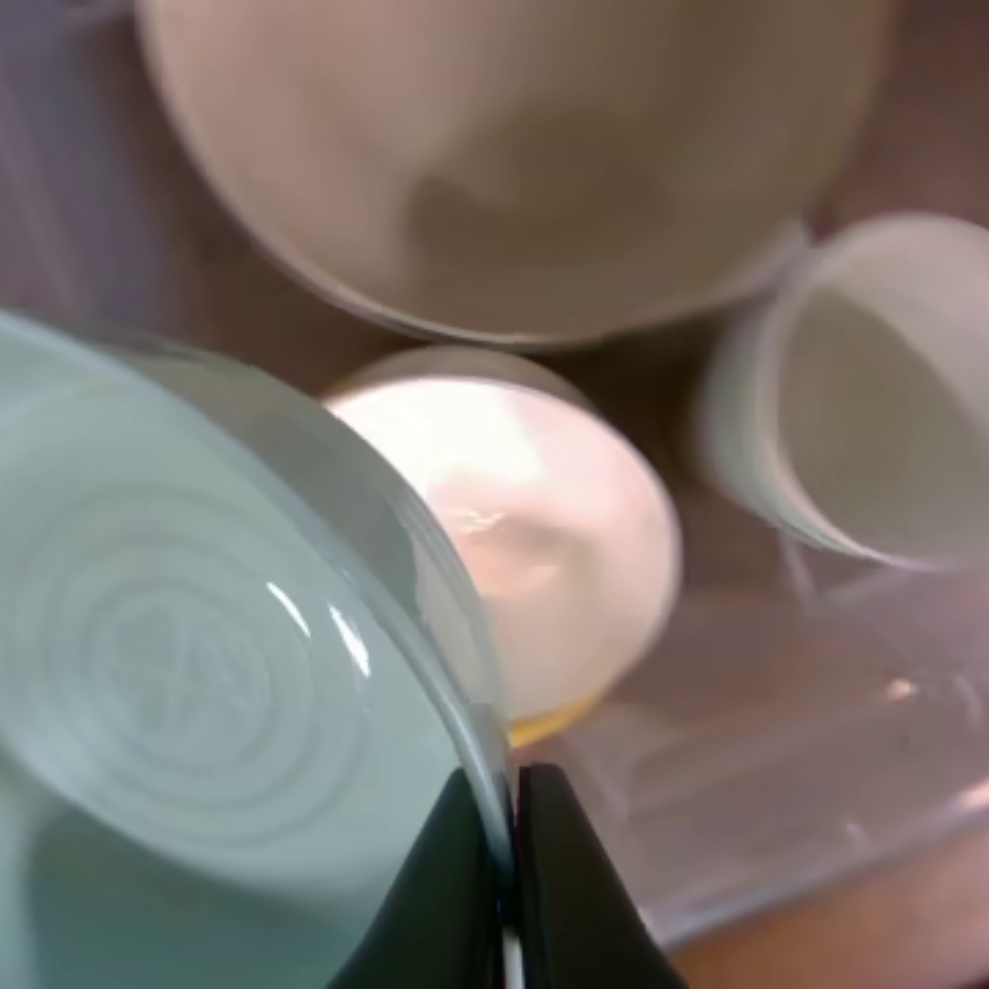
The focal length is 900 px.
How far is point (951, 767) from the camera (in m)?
0.338
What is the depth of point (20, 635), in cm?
12.3
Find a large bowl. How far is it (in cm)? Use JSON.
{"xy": [515, 138], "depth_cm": 29.8}
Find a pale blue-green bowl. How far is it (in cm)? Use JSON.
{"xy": [50, 633], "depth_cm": 12.2}
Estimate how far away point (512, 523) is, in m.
0.271
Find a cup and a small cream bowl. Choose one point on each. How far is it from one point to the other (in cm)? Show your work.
Cup: at (913, 388), depth: about 25.5 cm
Small cream bowl: at (542, 537), depth: about 27.1 cm
Difference across the image: about 11.5 cm
Depth difference = 27.1 - 25.5 = 1.6 cm
Straight-line distance = sqrt(difference across the image^2 + depth difference^2) = sqrt(11.5^2 + 1.6^2) = 11.6 cm
